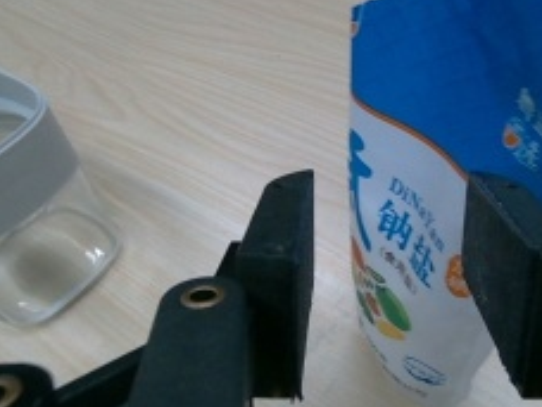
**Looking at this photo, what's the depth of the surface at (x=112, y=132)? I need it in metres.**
The camera is 0.381 metres from the surface at (x=112, y=132).

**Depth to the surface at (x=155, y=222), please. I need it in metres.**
It's 0.321 metres away.

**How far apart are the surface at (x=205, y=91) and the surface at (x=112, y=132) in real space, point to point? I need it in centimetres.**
They're about 7.3 centimetres apart.

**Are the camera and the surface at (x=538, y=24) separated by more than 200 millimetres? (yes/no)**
no

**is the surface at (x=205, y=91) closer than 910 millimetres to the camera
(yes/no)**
yes

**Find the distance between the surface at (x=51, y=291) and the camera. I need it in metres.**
Approximately 0.296 metres.

